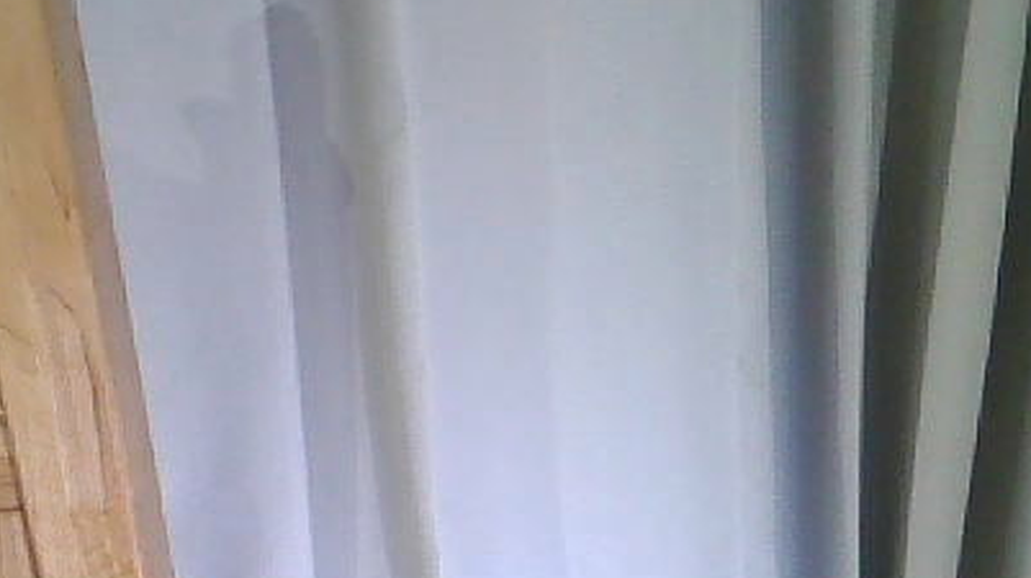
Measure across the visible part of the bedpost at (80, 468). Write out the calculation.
Actual size ≈ 7.0 cm
Edge pixels: (21, 480), (150, 456)
Size in the image = √((150 − 21)² + (480 − 456)²) = 131 px
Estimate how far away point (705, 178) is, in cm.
77.5
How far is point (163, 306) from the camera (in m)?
0.814
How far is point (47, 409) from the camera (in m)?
0.693
